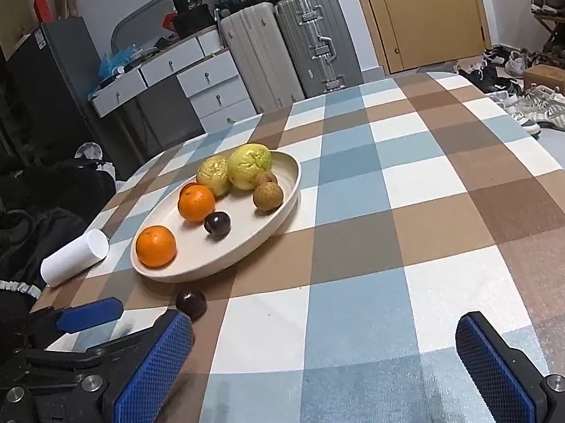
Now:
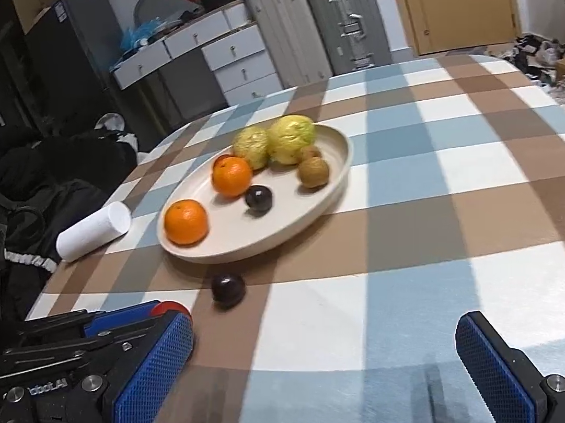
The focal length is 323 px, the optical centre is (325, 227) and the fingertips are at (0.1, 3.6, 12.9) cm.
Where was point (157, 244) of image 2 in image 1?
[130, 267]
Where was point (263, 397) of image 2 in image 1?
[220, 397]
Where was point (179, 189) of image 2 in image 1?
[150, 217]
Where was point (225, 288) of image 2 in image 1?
[188, 304]
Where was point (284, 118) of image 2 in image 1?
[244, 146]
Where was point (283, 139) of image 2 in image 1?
[241, 167]
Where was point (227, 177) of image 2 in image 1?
[191, 204]
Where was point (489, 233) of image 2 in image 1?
[426, 242]
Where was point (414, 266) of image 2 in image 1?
[354, 276]
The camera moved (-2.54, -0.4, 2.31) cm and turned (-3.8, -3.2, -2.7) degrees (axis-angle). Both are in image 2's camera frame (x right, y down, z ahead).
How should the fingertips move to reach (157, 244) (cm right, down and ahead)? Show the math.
Same point in image 1: (130, 267)
Lens distortion: too large to triangulate
Estimated depth: about 31.1 cm
Right of the camera: about -18.0 cm
Down from the camera: about 1.8 cm
From the fingertips = (right, down, depth) - fingertips = (-18.0, 1.8, 31.1) - (0.1, 3.6, 12.9) = (-18.1, -1.8, 18.2) cm
Would closing now pinch that exact spot? no
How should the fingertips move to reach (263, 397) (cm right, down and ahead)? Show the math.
Same point in image 1: (220, 397)
Lens distortion: too large to triangulate
Estimated depth: about 15.7 cm
Right of the camera: about -3.4 cm
Down from the camera: about 9.3 cm
From the fingertips = (right, down, depth) - fingertips = (-3.4, 9.3, 15.7) - (0.1, 3.6, 12.9) = (-3.5, 5.7, 2.8) cm
Would closing now pinch that exact spot? no
